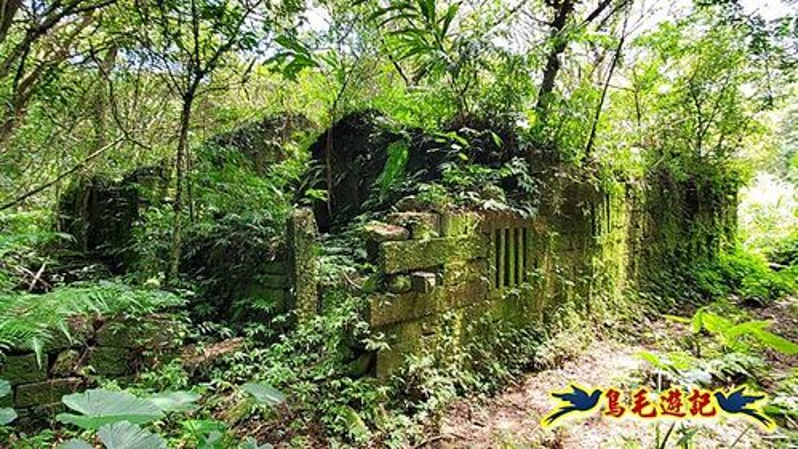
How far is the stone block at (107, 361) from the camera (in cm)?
327.9
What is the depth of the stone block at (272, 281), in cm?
440.6
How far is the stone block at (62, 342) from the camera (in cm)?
318.2
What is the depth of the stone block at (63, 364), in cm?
309.5
